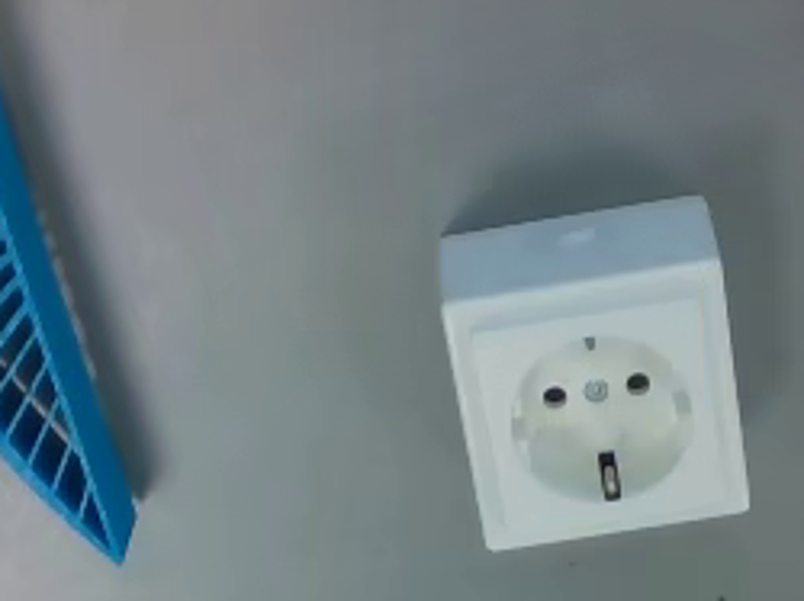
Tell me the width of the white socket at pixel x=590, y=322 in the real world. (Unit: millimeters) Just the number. 60
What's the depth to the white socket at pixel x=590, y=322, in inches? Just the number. 16.3
